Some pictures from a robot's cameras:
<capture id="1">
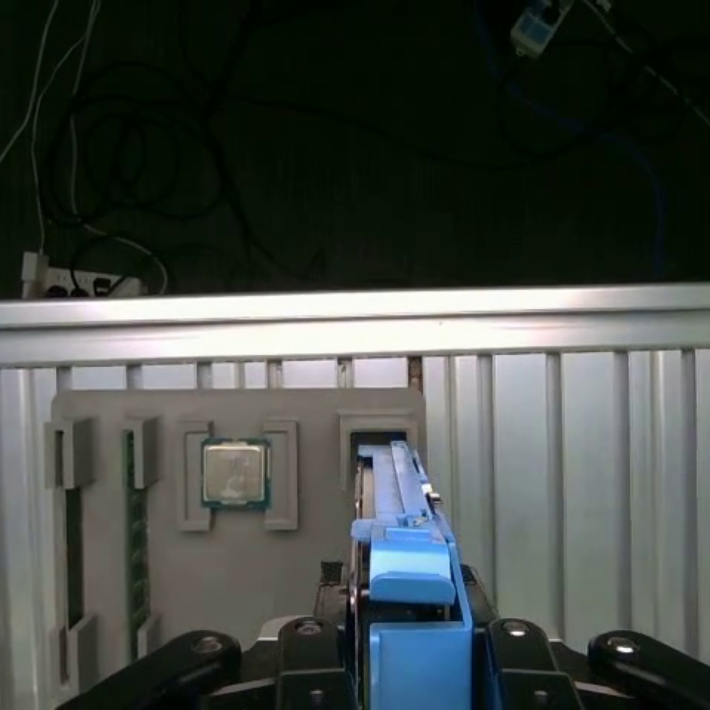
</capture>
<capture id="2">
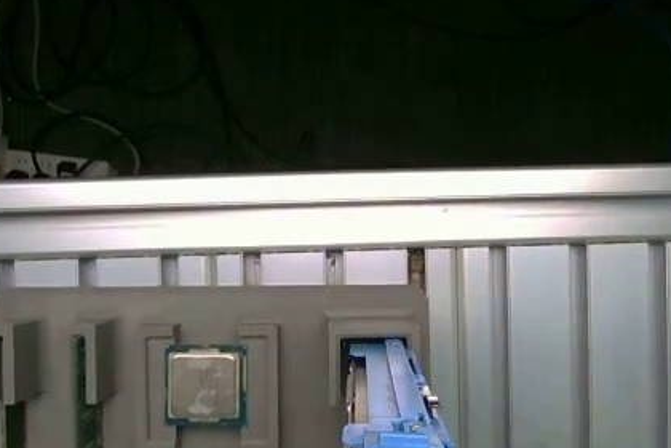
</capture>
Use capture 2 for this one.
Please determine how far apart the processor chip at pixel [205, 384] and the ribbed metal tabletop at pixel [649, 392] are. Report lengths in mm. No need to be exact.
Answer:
It's about 217 millimetres.
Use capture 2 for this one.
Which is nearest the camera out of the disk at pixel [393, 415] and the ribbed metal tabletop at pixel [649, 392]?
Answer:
It looks like the disk is nearer.
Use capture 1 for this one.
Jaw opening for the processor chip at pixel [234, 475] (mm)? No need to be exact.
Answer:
Probably around 34 millimetres.
